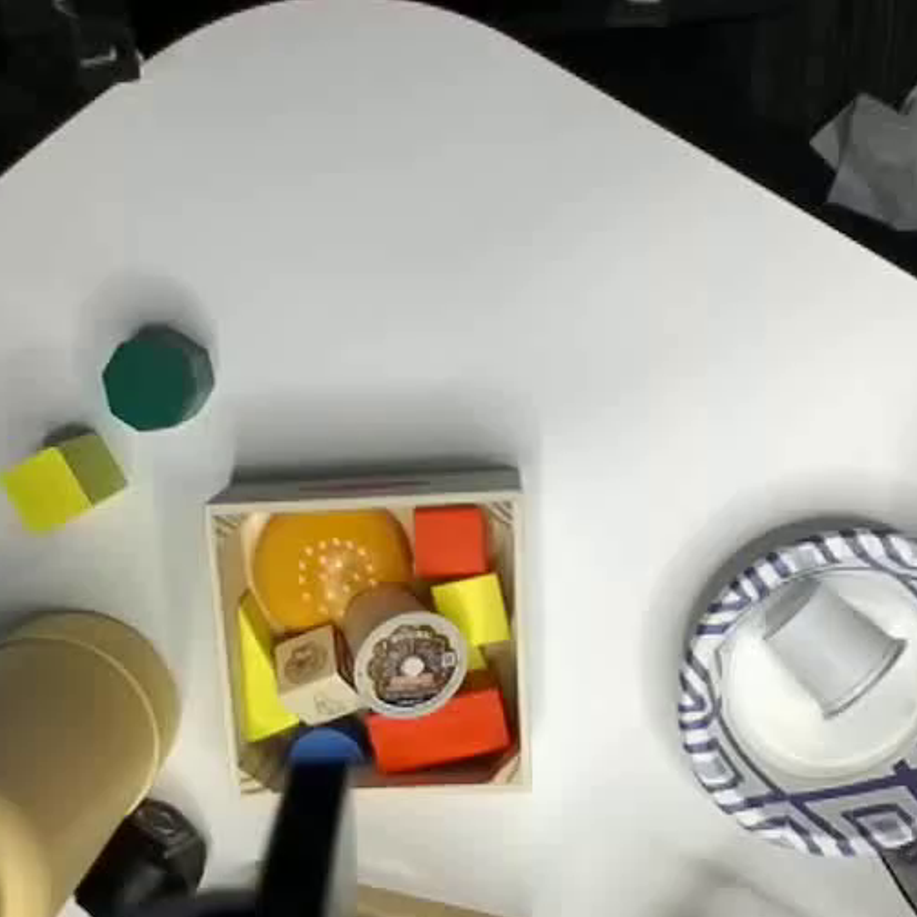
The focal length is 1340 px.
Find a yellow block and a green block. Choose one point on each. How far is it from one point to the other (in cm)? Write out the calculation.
Yellow block: at (473, 606), depth ≈ 58.8 cm
Green block: at (157, 369), depth ≈ 55.3 cm
Offset across the image ≈ 16.3 cm
Depth offset = 58.8 - 55.3 = 3.5 cm
Straight-line distance = √(offset across the image² + depth offset²) = √(16.3² + 3.5²) = 16.7 cm
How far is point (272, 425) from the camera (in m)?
0.599
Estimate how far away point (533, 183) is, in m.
0.569
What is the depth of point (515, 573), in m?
0.574
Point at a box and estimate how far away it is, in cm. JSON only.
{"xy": [482, 487], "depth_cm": 57.2}
